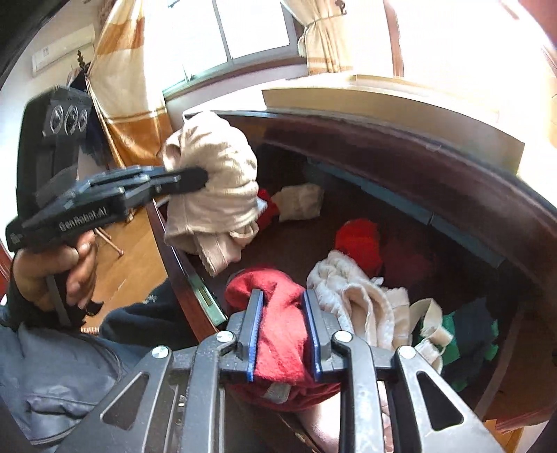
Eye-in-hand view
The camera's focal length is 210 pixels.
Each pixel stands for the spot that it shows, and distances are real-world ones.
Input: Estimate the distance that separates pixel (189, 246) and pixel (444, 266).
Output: Somewhere around 257 millimeters.
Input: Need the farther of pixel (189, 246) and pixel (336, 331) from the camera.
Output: Pixel (189, 246) is the more distant one.
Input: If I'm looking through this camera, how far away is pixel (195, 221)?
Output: It's roughly 141 millimeters from the lens.
